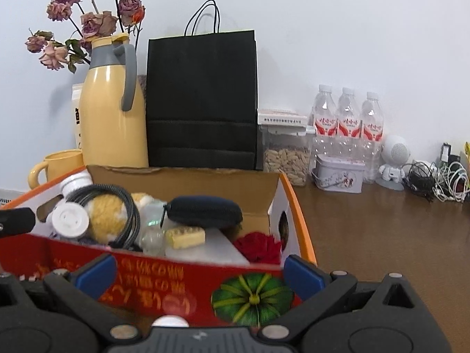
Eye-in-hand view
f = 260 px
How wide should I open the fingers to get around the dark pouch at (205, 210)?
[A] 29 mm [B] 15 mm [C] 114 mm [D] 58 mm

[A] 29 mm

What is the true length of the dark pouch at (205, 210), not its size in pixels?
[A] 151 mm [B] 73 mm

[B] 73 mm

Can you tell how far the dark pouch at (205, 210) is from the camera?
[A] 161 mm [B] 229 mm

[B] 229 mm

